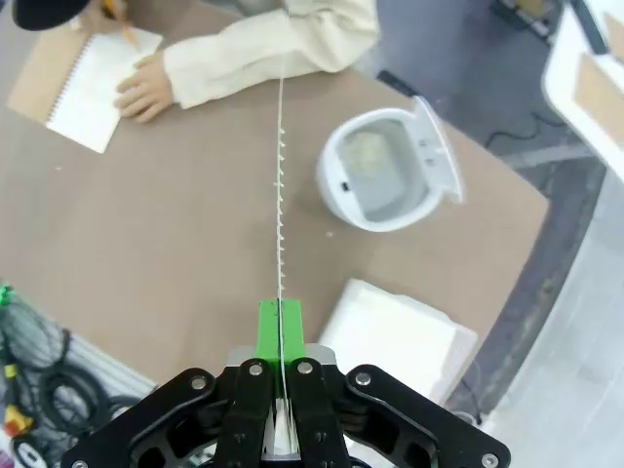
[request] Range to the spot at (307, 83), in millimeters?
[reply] Looks like 489 millimeters.
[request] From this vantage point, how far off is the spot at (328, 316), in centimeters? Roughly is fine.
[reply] About 53 centimeters from the camera.
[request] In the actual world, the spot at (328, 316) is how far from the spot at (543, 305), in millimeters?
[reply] It comes to 1541 millimeters.
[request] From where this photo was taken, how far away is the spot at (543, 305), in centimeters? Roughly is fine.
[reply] About 153 centimeters.
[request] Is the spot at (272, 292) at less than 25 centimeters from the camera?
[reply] no
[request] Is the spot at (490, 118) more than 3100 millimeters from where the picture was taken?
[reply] no
